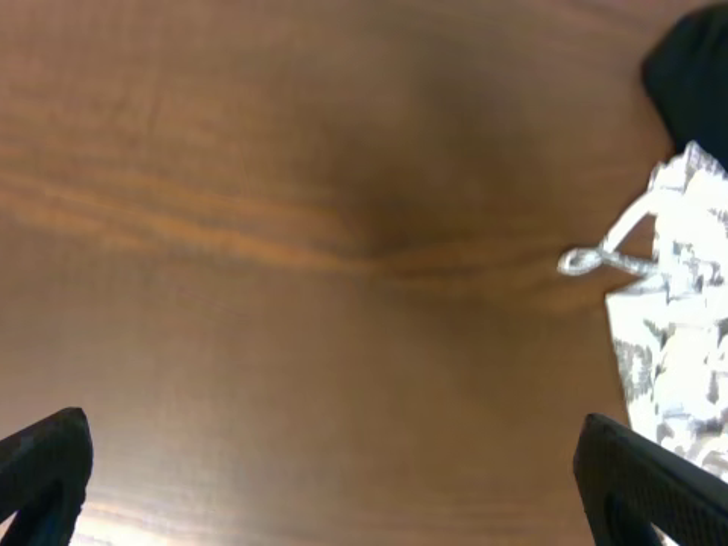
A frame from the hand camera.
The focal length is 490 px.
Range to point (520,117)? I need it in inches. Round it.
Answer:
15
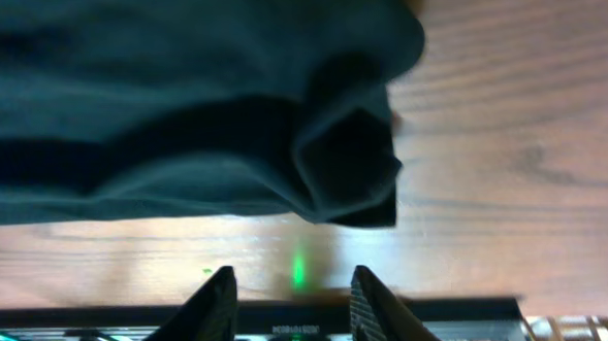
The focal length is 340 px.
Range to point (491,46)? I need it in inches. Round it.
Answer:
5
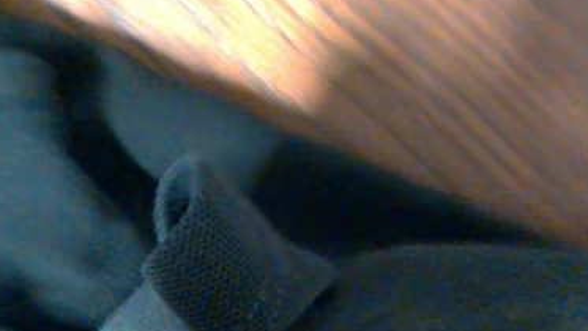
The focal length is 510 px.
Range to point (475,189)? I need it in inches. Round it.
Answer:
7
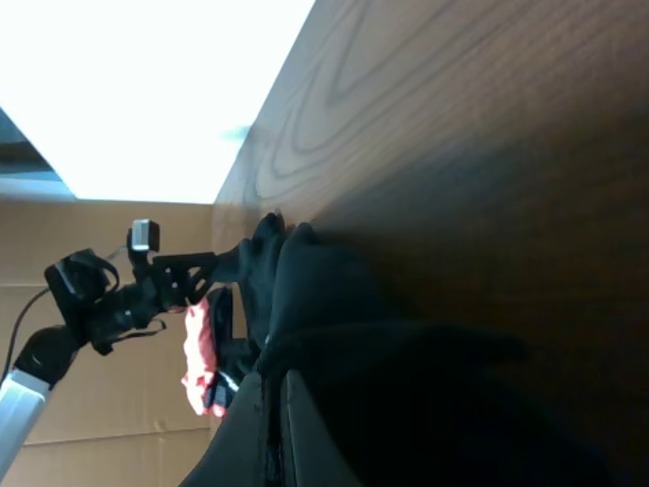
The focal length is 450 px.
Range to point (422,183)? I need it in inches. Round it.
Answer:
9
